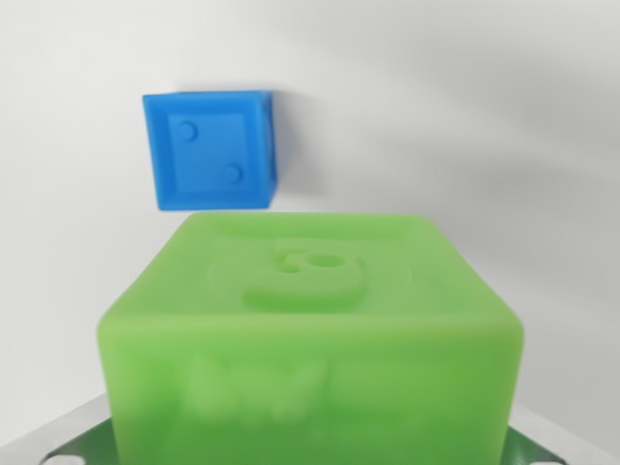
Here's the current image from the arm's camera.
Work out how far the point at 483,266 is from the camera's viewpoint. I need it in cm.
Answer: 29.6
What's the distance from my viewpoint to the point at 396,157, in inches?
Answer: 11.0
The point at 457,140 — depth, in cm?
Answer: 27.6
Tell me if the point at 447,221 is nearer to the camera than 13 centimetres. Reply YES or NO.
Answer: NO
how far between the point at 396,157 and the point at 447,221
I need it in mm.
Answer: 49
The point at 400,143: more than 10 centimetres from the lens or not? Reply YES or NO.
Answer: YES
